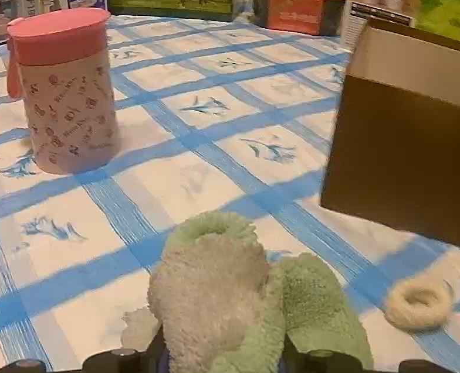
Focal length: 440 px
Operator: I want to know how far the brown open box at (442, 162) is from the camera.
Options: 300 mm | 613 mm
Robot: 300 mm
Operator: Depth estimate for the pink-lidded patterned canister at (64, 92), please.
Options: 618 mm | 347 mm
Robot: 347 mm
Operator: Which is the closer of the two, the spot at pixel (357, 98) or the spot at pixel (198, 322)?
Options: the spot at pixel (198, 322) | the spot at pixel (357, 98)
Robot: the spot at pixel (198, 322)
